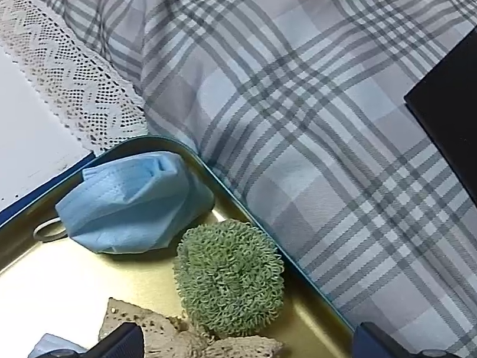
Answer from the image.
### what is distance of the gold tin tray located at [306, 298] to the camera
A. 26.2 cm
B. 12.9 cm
A

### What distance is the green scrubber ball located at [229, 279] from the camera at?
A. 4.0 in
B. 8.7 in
B

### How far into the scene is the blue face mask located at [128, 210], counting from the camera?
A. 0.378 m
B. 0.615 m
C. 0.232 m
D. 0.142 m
C

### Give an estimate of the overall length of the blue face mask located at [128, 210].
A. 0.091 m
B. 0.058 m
A

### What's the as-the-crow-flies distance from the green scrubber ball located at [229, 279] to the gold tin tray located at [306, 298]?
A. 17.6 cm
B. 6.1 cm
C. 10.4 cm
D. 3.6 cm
B

